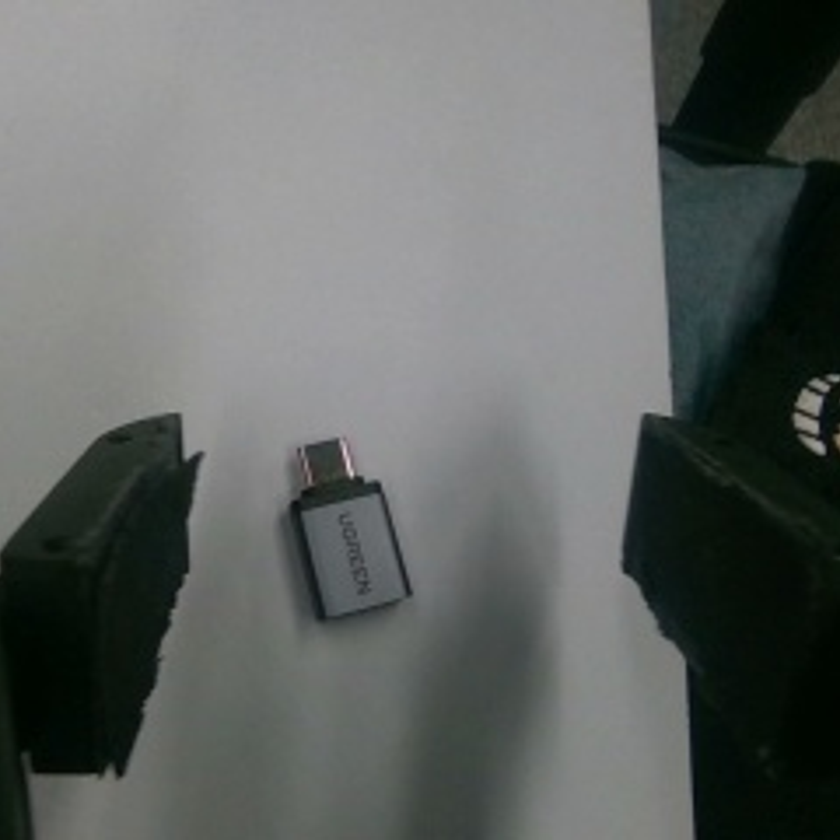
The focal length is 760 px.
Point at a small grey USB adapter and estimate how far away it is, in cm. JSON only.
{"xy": [341, 509], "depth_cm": 11.5}
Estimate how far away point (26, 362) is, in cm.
11.9
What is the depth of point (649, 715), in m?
0.118
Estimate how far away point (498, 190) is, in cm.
14.2
